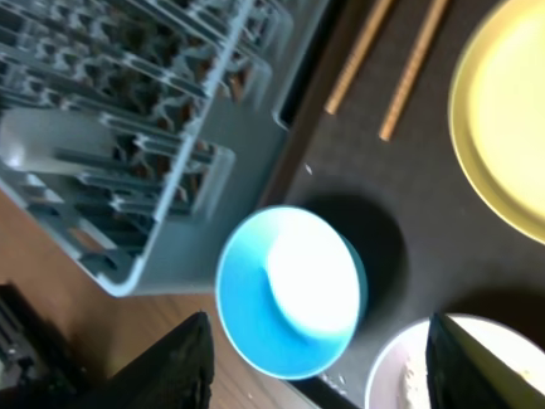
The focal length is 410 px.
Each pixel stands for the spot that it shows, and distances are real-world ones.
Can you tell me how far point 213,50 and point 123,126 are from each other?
118mm

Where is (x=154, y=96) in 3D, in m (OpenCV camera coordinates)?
(-0.122, -0.114, 0.441)

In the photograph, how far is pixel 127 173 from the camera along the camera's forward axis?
0.446 meters

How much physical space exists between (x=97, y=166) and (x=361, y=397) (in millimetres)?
325

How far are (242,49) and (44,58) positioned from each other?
399mm

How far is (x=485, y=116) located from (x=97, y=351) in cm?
45.7

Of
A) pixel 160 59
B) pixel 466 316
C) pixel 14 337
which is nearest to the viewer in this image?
pixel 466 316

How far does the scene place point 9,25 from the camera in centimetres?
58.3

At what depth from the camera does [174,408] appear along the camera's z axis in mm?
77

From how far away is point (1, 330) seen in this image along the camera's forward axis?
1.796 ft

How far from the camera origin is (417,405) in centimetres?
27.6

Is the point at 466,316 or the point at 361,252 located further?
the point at 361,252

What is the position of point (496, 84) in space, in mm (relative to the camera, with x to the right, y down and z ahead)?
(152, -81, 260)

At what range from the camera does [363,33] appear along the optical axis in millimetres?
319

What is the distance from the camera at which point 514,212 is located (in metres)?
0.246

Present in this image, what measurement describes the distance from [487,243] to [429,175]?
2.41 inches

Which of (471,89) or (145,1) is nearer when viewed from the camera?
(471,89)

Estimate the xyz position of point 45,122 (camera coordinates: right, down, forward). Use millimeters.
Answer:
(-216, -79, 413)

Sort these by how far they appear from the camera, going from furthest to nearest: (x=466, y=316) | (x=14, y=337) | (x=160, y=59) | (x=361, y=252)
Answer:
(x=14, y=337), (x=160, y=59), (x=361, y=252), (x=466, y=316)

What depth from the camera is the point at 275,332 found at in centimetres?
33.0

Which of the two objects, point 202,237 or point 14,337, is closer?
point 202,237

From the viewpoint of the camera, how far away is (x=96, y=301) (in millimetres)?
485

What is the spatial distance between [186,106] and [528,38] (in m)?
0.306
